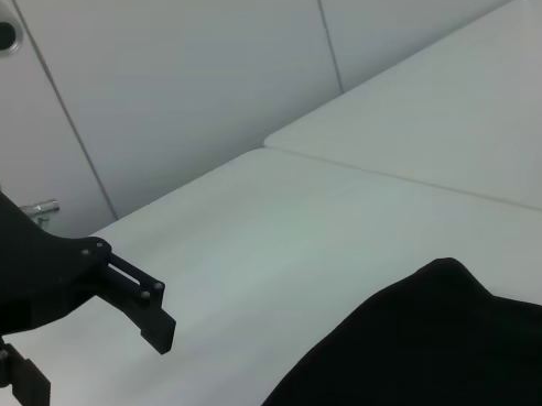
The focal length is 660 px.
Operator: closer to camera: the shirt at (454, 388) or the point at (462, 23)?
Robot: The shirt at (454, 388)
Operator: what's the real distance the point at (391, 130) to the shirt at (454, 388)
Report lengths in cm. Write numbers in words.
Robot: Forty-six centimetres
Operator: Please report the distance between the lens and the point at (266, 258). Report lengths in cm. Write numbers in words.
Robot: Sixty-four centimetres
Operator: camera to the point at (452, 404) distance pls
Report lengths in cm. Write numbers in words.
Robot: Forty centimetres
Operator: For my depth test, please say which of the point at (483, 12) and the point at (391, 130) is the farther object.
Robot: The point at (483, 12)
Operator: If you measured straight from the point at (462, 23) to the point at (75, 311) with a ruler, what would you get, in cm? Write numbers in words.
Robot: Eighty centimetres
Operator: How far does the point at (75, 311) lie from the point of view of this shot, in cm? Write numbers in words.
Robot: Sixty-six centimetres
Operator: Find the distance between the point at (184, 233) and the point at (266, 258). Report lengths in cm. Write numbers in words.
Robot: Fourteen centimetres
